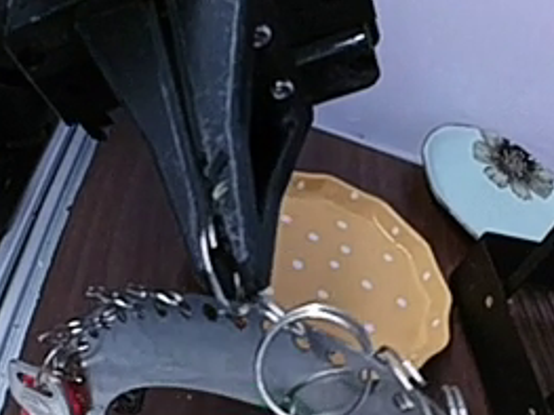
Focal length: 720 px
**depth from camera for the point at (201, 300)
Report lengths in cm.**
15.5 cm.

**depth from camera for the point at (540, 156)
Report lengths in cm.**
77.3 cm.

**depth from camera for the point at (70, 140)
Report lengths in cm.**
53.8 cm.

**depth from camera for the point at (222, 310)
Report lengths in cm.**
15.2 cm.

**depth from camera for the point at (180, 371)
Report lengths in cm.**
16.5 cm.

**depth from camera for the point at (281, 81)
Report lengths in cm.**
19.3 cm.

